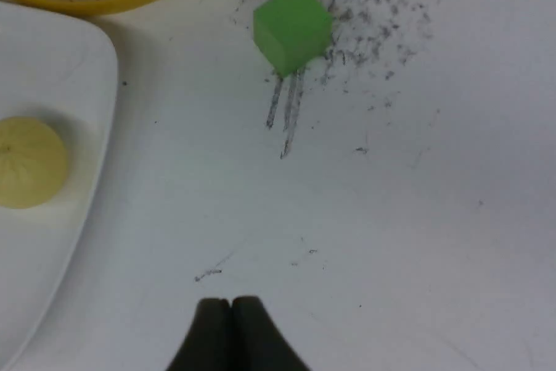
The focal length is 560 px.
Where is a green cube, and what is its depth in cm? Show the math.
Pixel: (291, 18)
Endpoints: (261, 50), (323, 8)
Apparent span = sqrt((323 - 261)**2 + (50 - 8)**2) = 75 px
Actual span ~ 4.6 cm
Distance from the camera = focal length * actual span / apparent span = 560 * 4.6 / 75 = 34.3 cm
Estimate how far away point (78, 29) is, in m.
0.352
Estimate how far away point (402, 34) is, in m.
0.358
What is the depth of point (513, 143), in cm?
33.1
